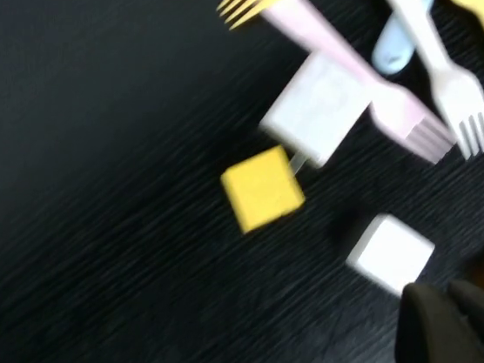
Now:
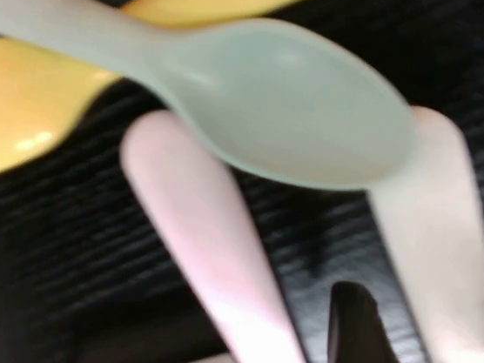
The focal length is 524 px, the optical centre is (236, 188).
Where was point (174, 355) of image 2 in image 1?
[277, 86]
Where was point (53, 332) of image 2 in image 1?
[225, 88]
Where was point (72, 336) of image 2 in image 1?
[233, 88]
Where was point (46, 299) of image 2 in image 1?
[220, 74]
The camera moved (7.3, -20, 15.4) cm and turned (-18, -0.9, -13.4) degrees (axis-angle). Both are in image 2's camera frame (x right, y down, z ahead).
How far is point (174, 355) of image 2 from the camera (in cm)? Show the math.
In image 1: (277, 86)
Lens distortion: small
With the camera's turn undone = (277, 86) rotated by (18, 0.9, 13.4) degrees = (337, -86)
Shift in y = -86 − 355 = -441 px
Pixels from centre = -86 − 188 = -274 px
Depth = (focal length × move down − pixels from centre × move ahead) / shift = (524 × (-20) − (-274) × 15.4) / (-441) = (-10480 − (-4219.6)) / (-441) = -6260.4 / (-441) = 14.2 cm
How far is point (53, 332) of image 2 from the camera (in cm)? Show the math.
In image 1: (225, 88)
Lens distortion: small
With the camera's turn undone = (225, 88) rotated by (18, 0.9, 13.4) degrees = (280, -97)
Shift in y = -97 − 332 = -429 px
Pixels from centre = -97 − 188 = -285 px
Depth = (focal length × move down − pixels from centre × move ahead) / shift = (524 × (-20) − (-285) × 15.4) / (-429) = (-10480 − (-4389)) / (-429) = -6091 / (-429) = 14.2 cm
